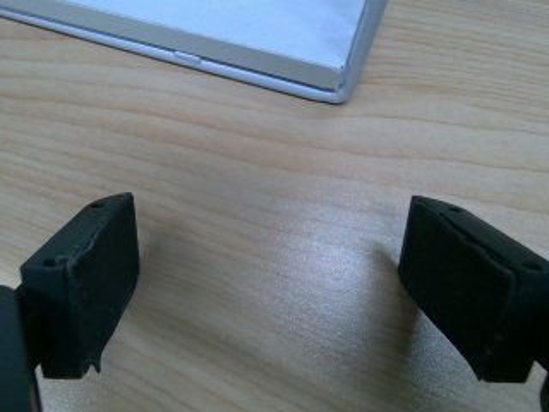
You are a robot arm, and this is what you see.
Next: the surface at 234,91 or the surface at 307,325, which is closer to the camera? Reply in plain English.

The surface at 307,325, it seems.

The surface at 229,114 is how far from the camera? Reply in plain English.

About 129 mm from the camera.

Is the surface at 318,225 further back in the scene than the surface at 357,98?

No

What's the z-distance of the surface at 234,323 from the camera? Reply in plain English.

It's roughly 96 mm from the lens.

